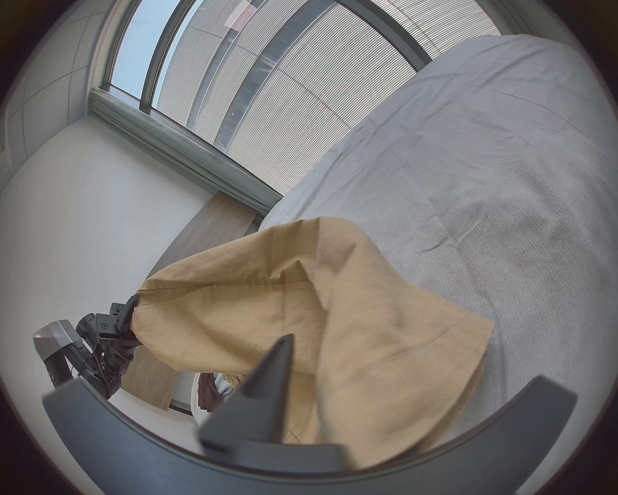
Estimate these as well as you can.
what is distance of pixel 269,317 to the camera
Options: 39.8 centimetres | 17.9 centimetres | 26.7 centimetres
17.9 centimetres
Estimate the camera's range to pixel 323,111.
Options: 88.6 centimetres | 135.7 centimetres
88.6 centimetres
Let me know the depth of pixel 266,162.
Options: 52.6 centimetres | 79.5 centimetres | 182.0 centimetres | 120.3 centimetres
120.3 centimetres
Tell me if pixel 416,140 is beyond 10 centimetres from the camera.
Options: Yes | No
Yes
